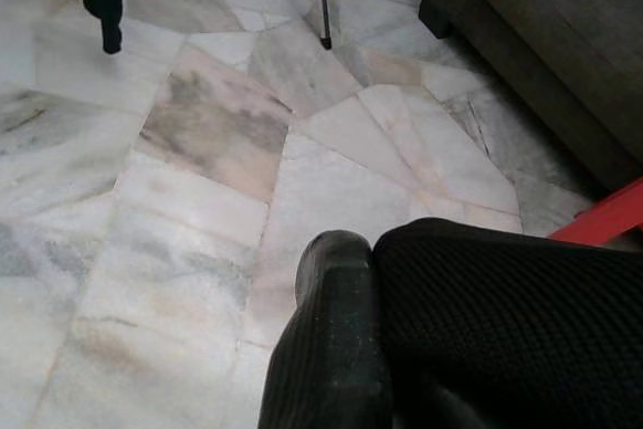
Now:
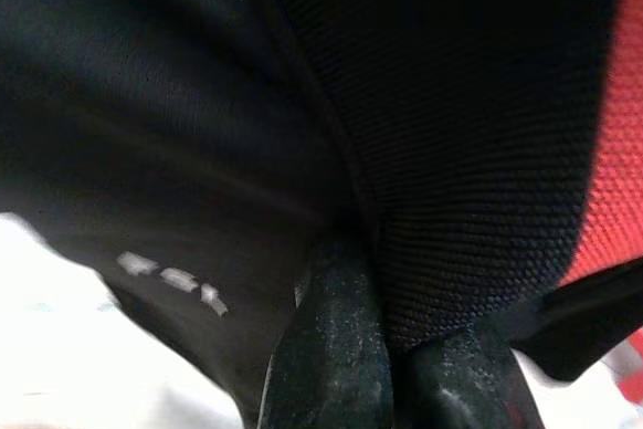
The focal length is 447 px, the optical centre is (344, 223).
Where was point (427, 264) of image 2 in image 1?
moved
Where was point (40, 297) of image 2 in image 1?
[162, 237]
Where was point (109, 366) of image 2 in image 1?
[198, 319]
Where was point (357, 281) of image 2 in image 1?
on the gripper
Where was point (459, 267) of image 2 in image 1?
moved
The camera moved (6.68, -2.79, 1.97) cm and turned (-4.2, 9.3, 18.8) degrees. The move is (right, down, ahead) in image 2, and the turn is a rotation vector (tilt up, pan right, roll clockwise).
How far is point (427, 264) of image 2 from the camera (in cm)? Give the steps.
In image 1: it moved, so can't triangulate
Depth by eye ≈ 6.5 cm
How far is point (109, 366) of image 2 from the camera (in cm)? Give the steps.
In image 1: (198, 319)
Lens distortion: small
With the camera's turn undone = (198, 319) rotated by (4.2, -9.3, -18.8) degrees = (154, 346)
Disparity in x = 154 − 109 = 45 px
Pixels from centre = 154 − 344 = -190 px
Depth = (focal length × move right − pixels from centre × move ahead) ÷ disparity = (447 × 6.68 − (-190) × 1.97) ÷ 45 = (2985.96 − (-374.3)) ÷ 45 = 3360.26 ÷ 45 = 74.7 cm
